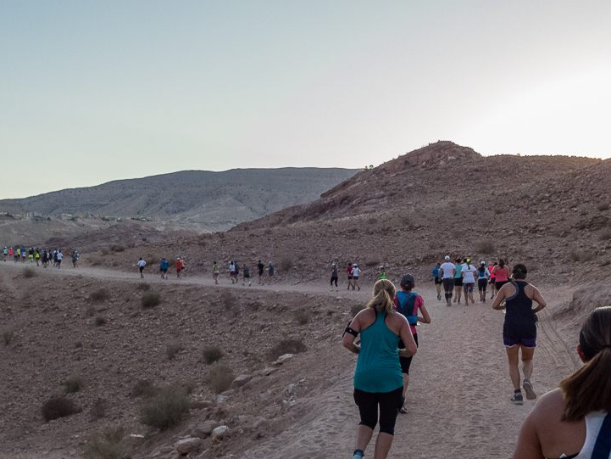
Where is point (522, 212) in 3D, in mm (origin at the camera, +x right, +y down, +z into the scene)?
(13576, -1016, 37267)

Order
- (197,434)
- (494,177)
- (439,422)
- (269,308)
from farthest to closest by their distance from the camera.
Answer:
(494,177), (269,308), (197,434), (439,422)

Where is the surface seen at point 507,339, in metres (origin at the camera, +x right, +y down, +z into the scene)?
(2.77, 1.52, 8.09)

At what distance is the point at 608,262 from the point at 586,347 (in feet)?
79.7

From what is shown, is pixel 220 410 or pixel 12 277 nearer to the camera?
pixel 220 410

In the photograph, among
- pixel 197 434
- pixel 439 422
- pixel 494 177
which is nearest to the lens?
pixel 439 422

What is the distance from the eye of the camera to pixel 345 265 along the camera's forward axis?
111ft

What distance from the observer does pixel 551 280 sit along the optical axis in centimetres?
2494

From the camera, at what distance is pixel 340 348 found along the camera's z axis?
14214mm

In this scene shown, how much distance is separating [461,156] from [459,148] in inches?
86.3

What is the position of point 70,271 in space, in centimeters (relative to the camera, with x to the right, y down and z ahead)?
(-1613, 290, 4081)

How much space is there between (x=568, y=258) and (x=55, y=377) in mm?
22395

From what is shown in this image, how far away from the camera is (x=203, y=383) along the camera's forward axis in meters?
18.4

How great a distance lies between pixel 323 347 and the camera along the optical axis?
15.4m

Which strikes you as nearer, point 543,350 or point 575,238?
point 543,350

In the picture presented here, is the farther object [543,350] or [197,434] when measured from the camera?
[543,350]

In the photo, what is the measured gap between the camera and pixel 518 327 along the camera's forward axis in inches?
314

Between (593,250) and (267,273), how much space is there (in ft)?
58.7

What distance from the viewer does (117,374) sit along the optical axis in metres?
21.7

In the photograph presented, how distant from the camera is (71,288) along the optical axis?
3256 centimetres

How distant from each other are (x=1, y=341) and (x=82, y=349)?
14.0 feet

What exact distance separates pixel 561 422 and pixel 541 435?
0.36 feet

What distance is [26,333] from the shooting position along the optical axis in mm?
26592
